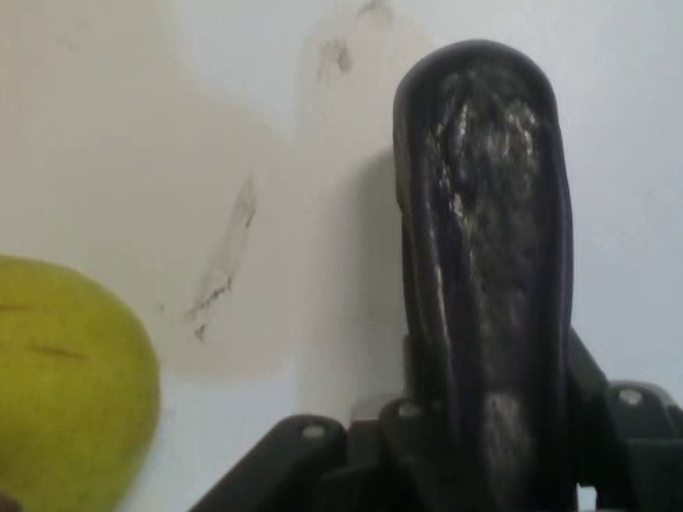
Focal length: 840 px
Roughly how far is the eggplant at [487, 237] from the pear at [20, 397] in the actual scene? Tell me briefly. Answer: Best guess: 104 mm.
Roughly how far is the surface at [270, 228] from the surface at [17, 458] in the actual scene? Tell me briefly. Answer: Best guess: 101 mm.
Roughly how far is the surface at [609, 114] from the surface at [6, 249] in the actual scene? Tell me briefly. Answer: Best guess: 186 mm.
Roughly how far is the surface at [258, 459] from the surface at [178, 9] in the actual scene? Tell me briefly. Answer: Best guess: 173 mm.
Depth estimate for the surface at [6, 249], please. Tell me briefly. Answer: The surface at [6, 249] sits about 250 mm away.
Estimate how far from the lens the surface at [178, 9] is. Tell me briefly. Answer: It's 258 mm away.
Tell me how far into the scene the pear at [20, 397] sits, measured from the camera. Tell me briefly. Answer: Depth: 181 mm.
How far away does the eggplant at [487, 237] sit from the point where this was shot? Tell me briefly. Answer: 165 mm or so.
